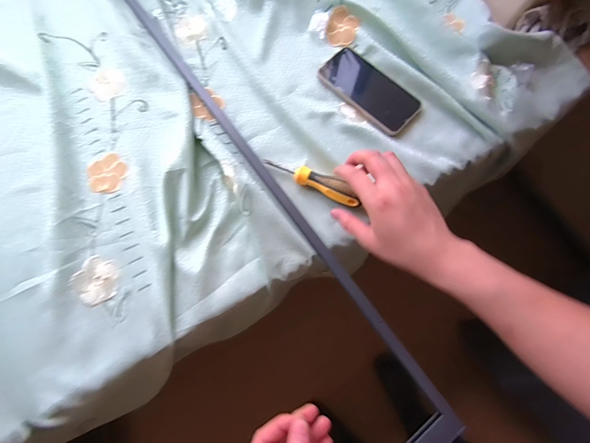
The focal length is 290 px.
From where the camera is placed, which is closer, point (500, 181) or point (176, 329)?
point (176, 329)

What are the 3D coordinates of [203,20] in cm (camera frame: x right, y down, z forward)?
(-15.7, -34.3, 50.3)

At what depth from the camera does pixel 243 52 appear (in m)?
0.471

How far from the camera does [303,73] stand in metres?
0.479

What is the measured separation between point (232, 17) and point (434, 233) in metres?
0.484

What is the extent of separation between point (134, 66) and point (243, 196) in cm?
28.6

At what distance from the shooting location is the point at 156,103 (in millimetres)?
459

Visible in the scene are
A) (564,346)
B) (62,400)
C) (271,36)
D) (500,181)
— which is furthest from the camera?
(500,181)

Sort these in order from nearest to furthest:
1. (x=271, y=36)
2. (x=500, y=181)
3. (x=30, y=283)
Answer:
(x=30, y=283) → (x=271, y=36) → (x=500, y=181)

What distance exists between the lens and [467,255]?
30.0 cm

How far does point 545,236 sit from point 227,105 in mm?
1357

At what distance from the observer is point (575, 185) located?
3.520 feet

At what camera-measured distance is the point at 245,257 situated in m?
0.407

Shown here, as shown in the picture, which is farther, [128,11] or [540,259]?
[540,259]

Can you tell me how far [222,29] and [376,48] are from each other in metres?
0.251

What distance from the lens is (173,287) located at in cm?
38.8

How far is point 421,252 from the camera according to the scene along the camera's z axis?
0.302 metres

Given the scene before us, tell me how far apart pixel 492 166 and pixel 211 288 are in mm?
490

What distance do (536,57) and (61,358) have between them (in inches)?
31.92

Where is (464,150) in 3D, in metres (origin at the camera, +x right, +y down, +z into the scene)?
(0.253, -0.106, 0.440)

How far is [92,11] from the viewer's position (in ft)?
1.649

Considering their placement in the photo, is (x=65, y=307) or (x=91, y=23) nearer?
(x=65, y=307)

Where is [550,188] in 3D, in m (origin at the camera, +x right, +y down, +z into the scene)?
(0.996, -0.130, 1.149)
